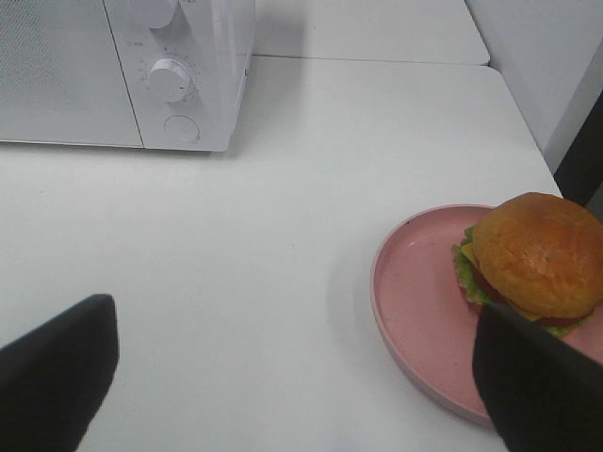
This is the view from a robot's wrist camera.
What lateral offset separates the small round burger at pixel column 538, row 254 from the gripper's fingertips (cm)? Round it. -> right by 16 cm
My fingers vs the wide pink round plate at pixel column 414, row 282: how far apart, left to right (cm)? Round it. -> right by 10 cm
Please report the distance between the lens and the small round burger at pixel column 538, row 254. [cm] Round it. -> 31 cm
